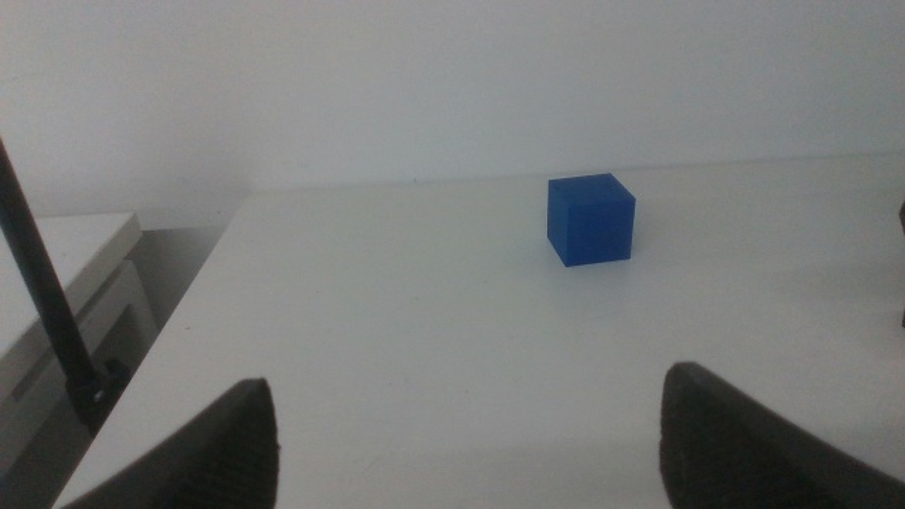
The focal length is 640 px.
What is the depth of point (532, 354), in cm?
39.1
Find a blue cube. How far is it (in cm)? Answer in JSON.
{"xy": [588, 200], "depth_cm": 46.1}
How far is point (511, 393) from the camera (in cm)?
36.1
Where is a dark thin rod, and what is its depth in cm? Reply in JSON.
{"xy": [20, 228], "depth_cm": 42.1}
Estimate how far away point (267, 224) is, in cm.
57.5
